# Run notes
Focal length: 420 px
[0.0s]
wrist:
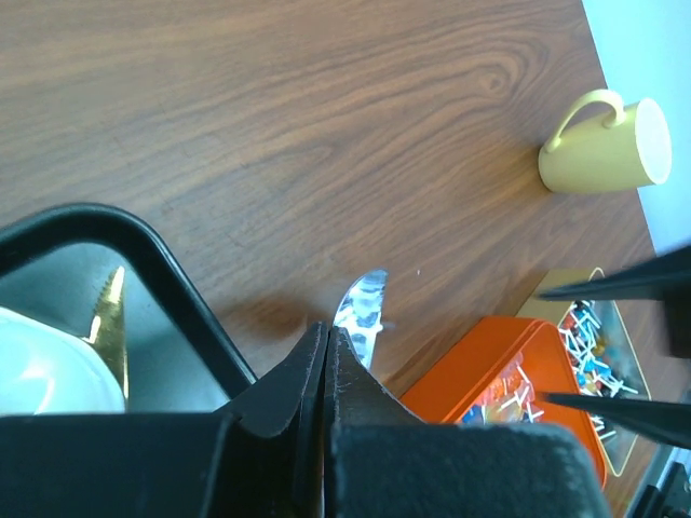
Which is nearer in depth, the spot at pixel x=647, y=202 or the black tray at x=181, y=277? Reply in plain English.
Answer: When the spot at pixel x=647, y=202 and the black tray at x=181, y=277 are compared by distance to the camera, the closer is the black tray at x=181, y=277.
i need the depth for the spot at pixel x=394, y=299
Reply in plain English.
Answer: The estimated depth of the spot at pixel x=394, y=299 from the camera is 13.1 inches.
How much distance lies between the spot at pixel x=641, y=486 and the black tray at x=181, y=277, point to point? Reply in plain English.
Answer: Straight-line distance, the spot at pixel x=641, y=486 to the black tray at x=181, y=277: 25.9 inches.
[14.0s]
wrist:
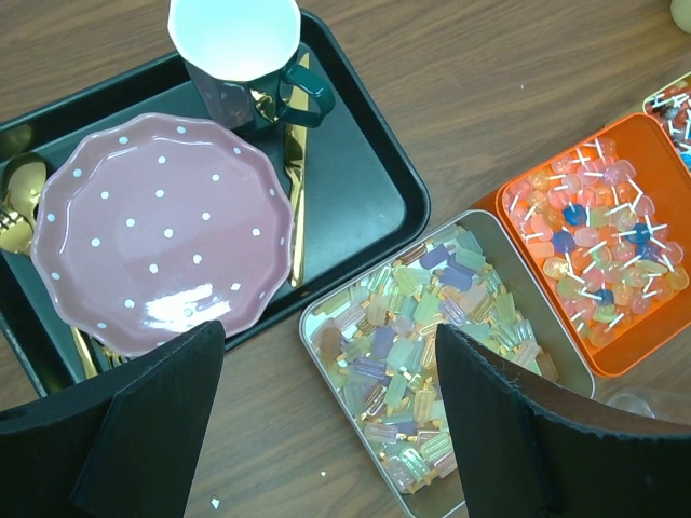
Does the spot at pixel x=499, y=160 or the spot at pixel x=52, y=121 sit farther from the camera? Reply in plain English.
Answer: When the spot at pixel x=499, y=160 and the spot at pixel x=52, y=121 are compared by camera distance, the farther is the spot at pixel x=499, y=160.
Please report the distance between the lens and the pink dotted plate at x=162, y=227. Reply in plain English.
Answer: In this image, the depth of the pink dotted plate at x=162, y=227 is roughly 13.5 inches.
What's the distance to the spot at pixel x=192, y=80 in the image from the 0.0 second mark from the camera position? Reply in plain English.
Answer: The distance between the lens and the spot at pixel x=192, y=80 in the image from the 0.0 second mark is 10.0 inches.
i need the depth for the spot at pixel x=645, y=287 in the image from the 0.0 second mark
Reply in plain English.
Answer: The z-distance from the camera to the spot at pixel x=645, y=287 in the image from the 0.0 second mark is 9.2 inches.
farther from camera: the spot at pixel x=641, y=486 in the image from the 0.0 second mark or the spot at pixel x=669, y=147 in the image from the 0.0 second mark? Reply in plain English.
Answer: Between the spot at pixel x=641, y=486 in the image from the 0.0 second mark and the spot at pixel x=669, y=147 in the image from the 0.0 second mark, the more distant from the lens is the spot at pixel x=641, y=486 in the image from the 0.0 second mark.
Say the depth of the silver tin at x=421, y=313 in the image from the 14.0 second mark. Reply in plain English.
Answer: The depth of the silver tin at x=421, y=313 in the image from the 14.0 second mark is 14.7 inches.
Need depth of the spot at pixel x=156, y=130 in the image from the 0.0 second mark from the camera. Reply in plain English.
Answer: The distance from the camera to the spot at pixel x=156, y=130 in the image from the 0.0 second mark is 9.5 inches.
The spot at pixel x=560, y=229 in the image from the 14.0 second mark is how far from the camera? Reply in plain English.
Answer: The range from the camera to the spot at pixel x=560, y=229 in the image from the 14.0 second mark is 16.0 inches.
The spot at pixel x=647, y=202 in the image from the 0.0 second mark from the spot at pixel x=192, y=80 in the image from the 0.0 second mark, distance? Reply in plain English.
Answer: distance from the spot at pixel x=647, y=202 in the image from the 0.0 second mark to the spot at pixel x=192, y=80 in the image from the 0.0 second mark is roughly 26.2 inches
